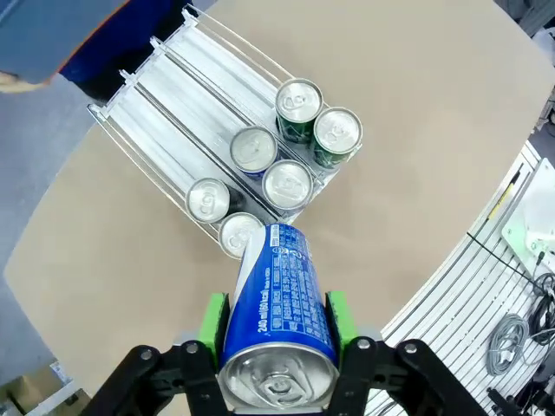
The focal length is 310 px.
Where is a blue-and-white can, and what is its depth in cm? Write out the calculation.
Location: (253, 147)
Endpoints: (238, 168), (269, 131)
Size in pixels = √((269 − 238)² + (168 − 131)²) = 48 px
True size ≈ 5.1 cm
Depth = focal length × true size ÷ size in pixels = 310 × 5.1 ÷ 48 = 32.9 cm
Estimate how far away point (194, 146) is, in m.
0.467
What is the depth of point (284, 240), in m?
0.185
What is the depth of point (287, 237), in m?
0.191
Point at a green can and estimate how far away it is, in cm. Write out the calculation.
Location: (338, 127)
Endpoints: (315, 138), (361, 138)
Size in pixels = 361 − 315 = 46 px
True size ≈ 5.0 cm
Depth = focal length × true size ÷ size in pixels = 310 × 5.0 ÷ 46 = 33.7 cm
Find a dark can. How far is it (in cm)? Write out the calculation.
Location: (212, 199)
Endpoints: (190, 189), (230, 214)
Size in pixels = √((230 − 190)² + (214 − 189)²) = 47 px
True size ≈ 5.5 cm
Depth = focal length × true size ÷ size in pixels = 310 × 5.5 ÷ 47 = 36.3 cm
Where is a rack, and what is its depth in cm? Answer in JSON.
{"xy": [174, 117], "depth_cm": 47.0}
